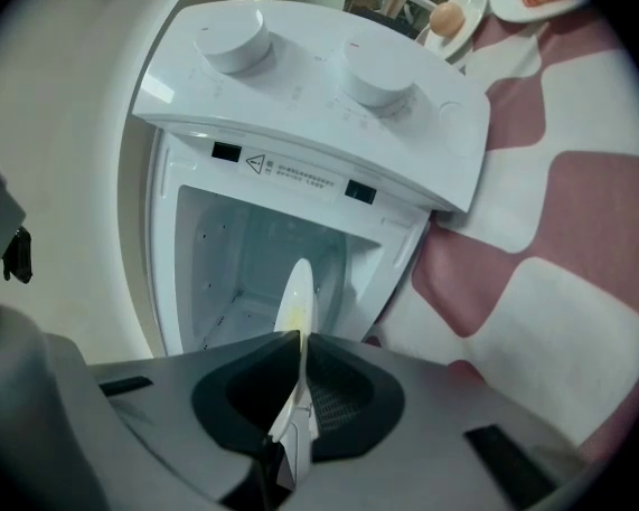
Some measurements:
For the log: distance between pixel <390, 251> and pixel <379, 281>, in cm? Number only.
2.9
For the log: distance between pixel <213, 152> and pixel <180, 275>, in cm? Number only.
12.3
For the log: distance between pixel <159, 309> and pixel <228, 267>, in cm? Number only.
18.0
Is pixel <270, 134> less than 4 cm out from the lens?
no
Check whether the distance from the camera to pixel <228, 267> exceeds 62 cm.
no
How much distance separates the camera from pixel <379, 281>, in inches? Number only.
5.7
